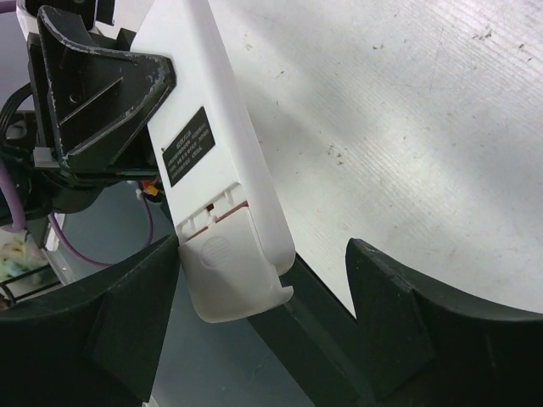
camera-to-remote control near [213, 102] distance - 122 mm
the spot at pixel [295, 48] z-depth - 337 mm
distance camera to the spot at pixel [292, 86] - 349 mm
